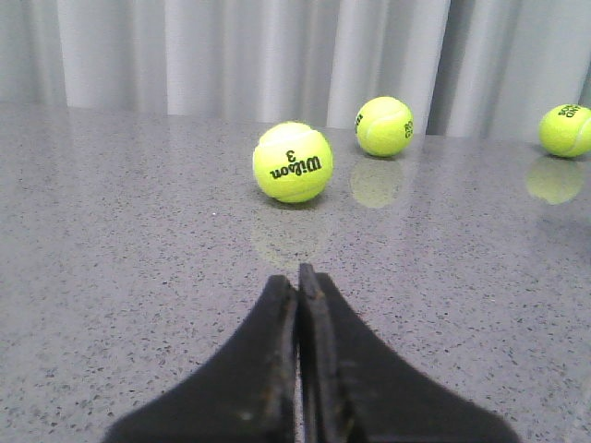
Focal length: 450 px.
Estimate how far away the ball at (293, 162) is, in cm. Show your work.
Real size ≈ 6.8 cm
Endpoints: (293, 122), (293, 202)
Size in pixels = 202 − 122 = 80 px
Depth = focal length × real size / size in pixels = 450 × 6.8 / 80 = 38.2 cm
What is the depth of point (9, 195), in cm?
37.7
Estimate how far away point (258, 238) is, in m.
0.33
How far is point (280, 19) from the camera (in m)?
0.60
